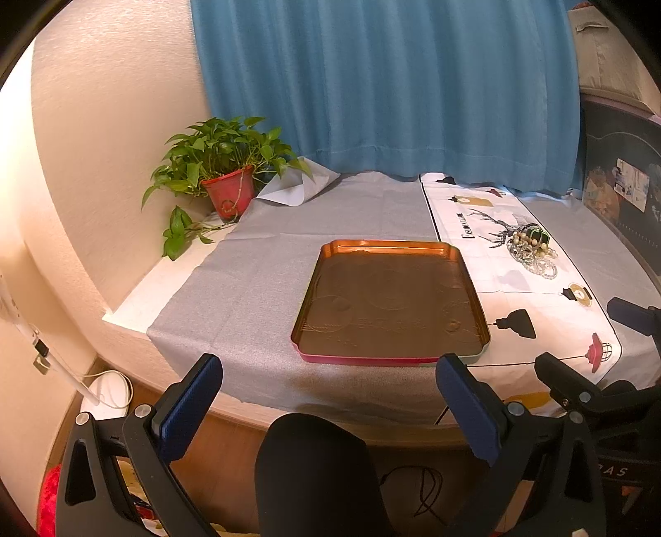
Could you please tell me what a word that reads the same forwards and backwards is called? Such a word is called a palindrome.
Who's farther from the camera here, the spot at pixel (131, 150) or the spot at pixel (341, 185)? The spot at pixel (341, 185)
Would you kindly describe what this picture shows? A robot's gripper arms reach towards a cloth-covered surface holding a shiny rimmed tray, with houseplant foliage on the left and a hanging curtain behind.
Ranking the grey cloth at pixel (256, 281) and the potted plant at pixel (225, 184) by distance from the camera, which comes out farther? The potted plant
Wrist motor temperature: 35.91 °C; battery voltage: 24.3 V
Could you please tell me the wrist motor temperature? It is 35.91 °C.
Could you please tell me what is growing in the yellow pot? The pot is actually red, and it holds a leafy green plant.
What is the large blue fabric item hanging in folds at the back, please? It is a curtain.
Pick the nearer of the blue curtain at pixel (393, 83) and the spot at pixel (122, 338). The spot at pixel (122, 338)
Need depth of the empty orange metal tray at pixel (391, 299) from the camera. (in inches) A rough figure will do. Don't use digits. Fourteen inches
